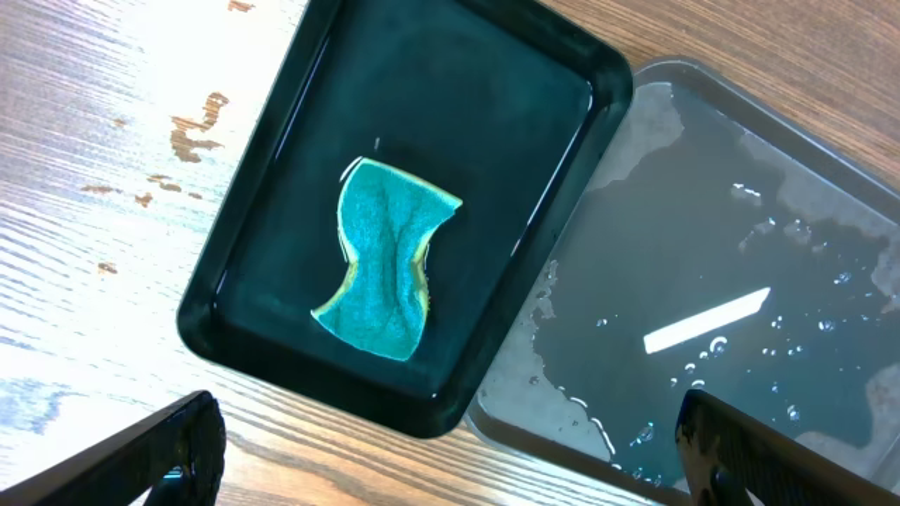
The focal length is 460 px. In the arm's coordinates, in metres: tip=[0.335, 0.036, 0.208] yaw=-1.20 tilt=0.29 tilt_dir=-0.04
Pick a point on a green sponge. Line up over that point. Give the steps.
Green sponge: pixel (395, 208)
Spot straight below the gripper: (413, 251)
Gap right in the image: about -0.010 m
Gap up in the image: about 0.026 m
Image right, in the arm's axes = (cos(yaw), sin(yaw)) = (cos(-1.20), sin(-1.20)) = (0.362, -0.932)
Image up, in the arm's axes = (-sin(yaw), cos(yaw)) = (0.932, 0.362)
Move = gap right * image right + gap up * image up = -0.010 * (0.362, -0.932) + 0.026 * (0.932, 0.362) = (0.021, 0.019) m
Goal = tip + move = (0.335, 0.036) + (0.021, 0.019) = (0.356, 0.055) m
Distance to move = sqrt(0.021^2 + 0.019^2) = 0.028 m
Lined up before the move (within 0.02 m)? 0.028 >= 0.02, so no
